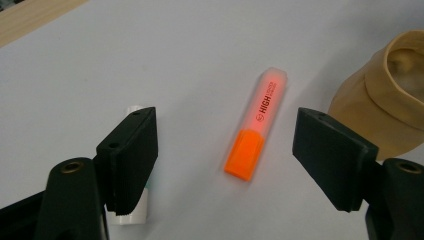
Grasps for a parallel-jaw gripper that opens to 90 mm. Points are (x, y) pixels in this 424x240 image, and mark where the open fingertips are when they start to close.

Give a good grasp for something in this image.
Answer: [[235, 110], [281, 129]]

